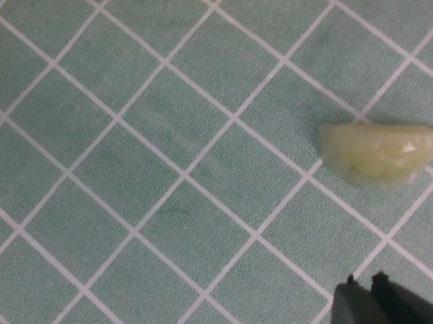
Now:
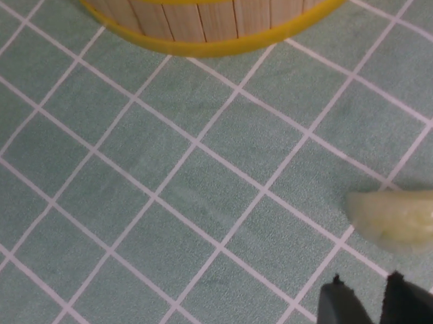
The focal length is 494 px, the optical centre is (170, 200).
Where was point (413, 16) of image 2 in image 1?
out of view
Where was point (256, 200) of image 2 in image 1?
[224, 128]
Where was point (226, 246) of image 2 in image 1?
[190, 174]
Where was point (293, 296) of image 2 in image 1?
[256, 227]
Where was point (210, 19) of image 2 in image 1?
out of view
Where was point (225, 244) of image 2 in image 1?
[189, 172]
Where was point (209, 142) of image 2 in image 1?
[179, 63]
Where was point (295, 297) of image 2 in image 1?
[257, 228]
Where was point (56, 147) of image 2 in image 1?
[13, 57]
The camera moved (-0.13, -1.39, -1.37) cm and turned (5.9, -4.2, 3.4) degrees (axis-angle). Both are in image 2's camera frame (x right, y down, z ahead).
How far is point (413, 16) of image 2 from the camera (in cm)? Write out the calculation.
In image 1: out of view, so can't triangulate
Estimated depth ~ 28.0 cm
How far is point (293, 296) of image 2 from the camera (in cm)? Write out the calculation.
In image 1: (256, 227)
Lens distortion: small
Without the rotation = (256, 227) rotated by (-5.9, 4.2, -3.4) degrees = (298, 273)
Shift in y = 273 - 296 = -23 px
Pixels from centre = 273 - 200 = 73 px
Depth = (focal length * move down - pixels from centre * move ahead) / shift = (494 * (-1.39) - 73 * (-1.37)) / (-23) = (-686.66 - (-100.01)) / (-23) = -586.65 / (-23) = 25.5 cm
